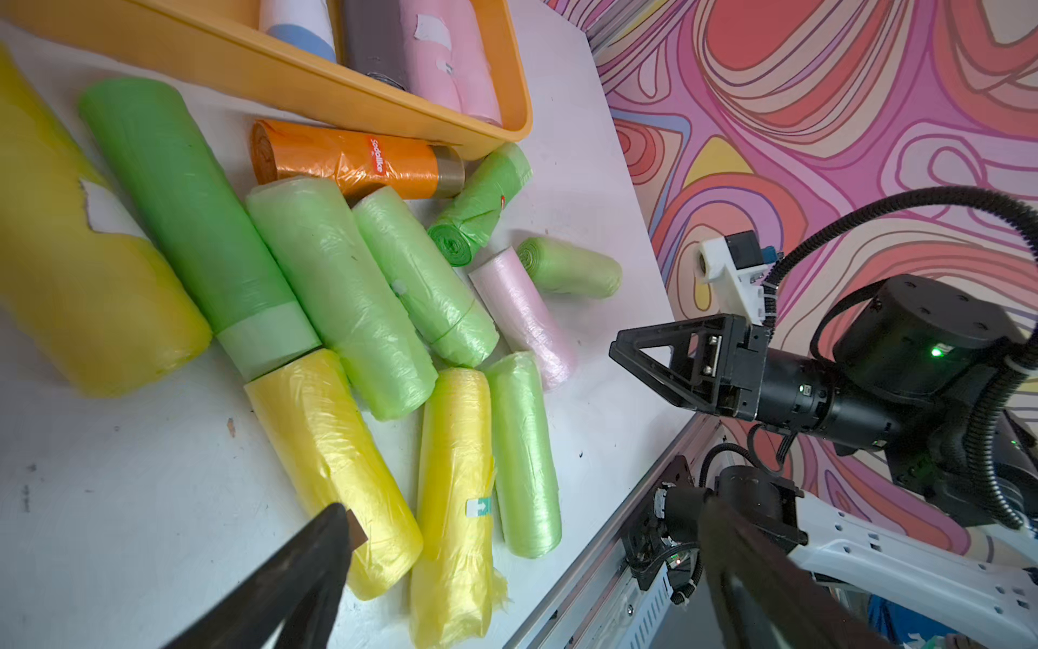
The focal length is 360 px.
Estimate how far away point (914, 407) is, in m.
0.256
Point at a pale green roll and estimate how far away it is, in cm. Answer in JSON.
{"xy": [300, 212], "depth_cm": 20.4}
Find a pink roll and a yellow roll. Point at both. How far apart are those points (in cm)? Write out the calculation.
Pink roll: pixel (503, 282), depth ~ 32.3 cm
Yellow roll: pixel (304, 406), depth ~ 19.0 cm
Gap across the image ~ 12.2 cm
Depth gap = 32.3 - 19.0 = 13.3 cm
Distance = sqrt(gap across the image**2 + depth gap**2) = sqrt(12.2**2 + 13.3**2) = 18.0 cm
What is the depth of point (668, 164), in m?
0.700
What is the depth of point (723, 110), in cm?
62.6
